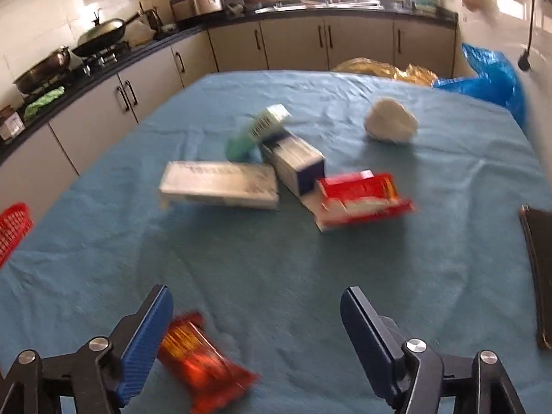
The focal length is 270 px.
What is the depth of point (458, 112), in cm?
34.7
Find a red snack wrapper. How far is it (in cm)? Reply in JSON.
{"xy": [215, 382], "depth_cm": 14.0}
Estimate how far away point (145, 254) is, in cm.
25.3
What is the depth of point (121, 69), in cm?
98.1
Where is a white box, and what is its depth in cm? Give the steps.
Position in the image: (212, 182)
Edge pixels: (160, 183), (276, 185)
Span in pixels = sqrt((276 - 160)**2 + (185 - 183)**2) = 116 px
Real span ~ 11.4 cm
Distance = focal length * real span / span in pixels = 270 * 11.4 / 116 = 26.5 cm
